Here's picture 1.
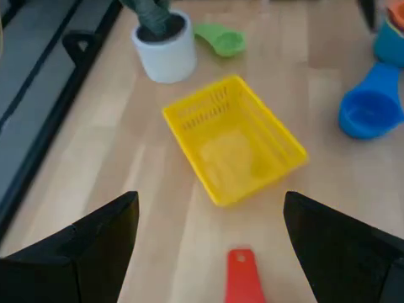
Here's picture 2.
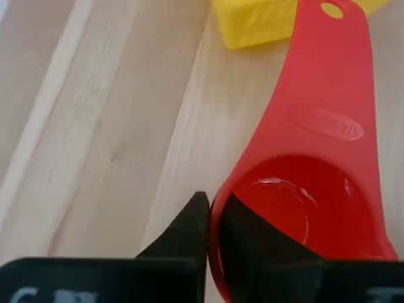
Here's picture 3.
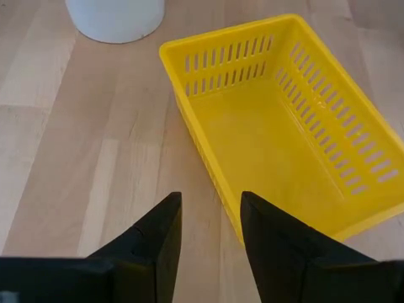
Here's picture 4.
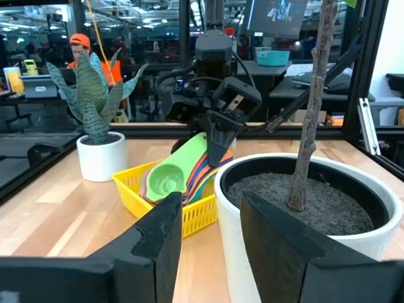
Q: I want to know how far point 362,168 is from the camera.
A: 0.581 metres
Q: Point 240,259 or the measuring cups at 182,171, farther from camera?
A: the measuring cups at 182,171
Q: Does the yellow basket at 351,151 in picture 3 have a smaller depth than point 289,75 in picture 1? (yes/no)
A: yes
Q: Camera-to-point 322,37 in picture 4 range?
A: 0.178 metres
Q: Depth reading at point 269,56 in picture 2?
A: 0.180 metres
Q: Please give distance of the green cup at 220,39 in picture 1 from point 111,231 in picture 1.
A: 0.454 metres
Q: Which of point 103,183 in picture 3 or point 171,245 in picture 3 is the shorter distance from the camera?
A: point 171,245 in picture 3
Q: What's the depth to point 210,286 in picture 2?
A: 0.151 metres
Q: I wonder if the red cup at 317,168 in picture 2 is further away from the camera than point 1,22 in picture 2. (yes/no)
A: no
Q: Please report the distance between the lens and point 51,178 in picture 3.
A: 0.191 metres
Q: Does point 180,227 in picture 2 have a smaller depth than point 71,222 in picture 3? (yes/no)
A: yes
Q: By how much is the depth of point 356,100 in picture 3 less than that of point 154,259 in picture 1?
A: 0.129 metres
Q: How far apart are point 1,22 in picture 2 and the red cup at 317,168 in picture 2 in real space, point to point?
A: 0.224 metres
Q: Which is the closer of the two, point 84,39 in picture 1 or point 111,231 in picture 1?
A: point 111,231 in picture 1
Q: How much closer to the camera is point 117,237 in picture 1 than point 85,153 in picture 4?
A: 0.431 metres
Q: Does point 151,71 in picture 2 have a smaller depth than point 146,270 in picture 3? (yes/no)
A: no
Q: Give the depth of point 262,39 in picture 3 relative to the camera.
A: 0.211 metres
